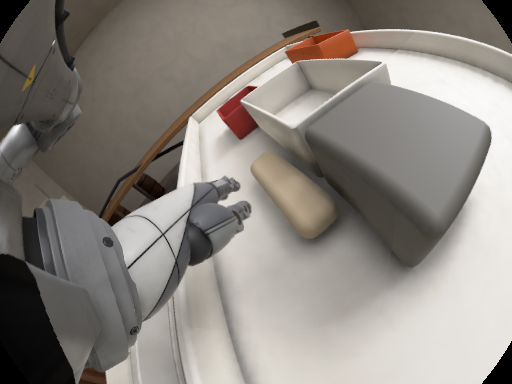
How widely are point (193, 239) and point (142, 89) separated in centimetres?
420.7

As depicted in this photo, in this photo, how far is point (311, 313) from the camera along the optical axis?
18.5cm

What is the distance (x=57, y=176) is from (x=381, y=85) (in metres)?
6.382

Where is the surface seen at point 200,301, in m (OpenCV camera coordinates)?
(-0.084, 0.167, 0.227)

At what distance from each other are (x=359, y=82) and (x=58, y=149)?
5862mm

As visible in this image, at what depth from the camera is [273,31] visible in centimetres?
283.6

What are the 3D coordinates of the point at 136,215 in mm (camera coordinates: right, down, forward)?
(-51, 10, 64)

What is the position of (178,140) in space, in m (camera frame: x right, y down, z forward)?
(-1.783, -1.185, 3.728)

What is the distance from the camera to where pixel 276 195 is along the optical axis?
28.0cm

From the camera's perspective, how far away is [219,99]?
1.201 m

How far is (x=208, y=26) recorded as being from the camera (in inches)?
96.40

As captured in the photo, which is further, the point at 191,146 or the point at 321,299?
the point at 191,146

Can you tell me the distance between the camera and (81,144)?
9.101ft

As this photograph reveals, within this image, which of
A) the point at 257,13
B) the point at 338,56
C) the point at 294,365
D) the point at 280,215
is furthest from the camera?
the point at 257,13

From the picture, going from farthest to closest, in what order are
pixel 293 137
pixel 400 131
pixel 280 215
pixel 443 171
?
pixel 280 215 > pixel 293 137 > pixel 400 131 > pixel 443 171

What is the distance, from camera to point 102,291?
0.028 metres

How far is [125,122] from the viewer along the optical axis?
3029 millimetres

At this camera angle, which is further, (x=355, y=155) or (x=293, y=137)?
(x=293, y=137)

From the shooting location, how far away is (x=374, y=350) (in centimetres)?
11.1

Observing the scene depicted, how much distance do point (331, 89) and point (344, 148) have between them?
1.287 feet

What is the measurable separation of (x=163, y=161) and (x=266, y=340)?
4.421 metres

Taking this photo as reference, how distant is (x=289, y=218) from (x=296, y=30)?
9.212 ft

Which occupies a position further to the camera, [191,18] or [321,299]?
[191,18]
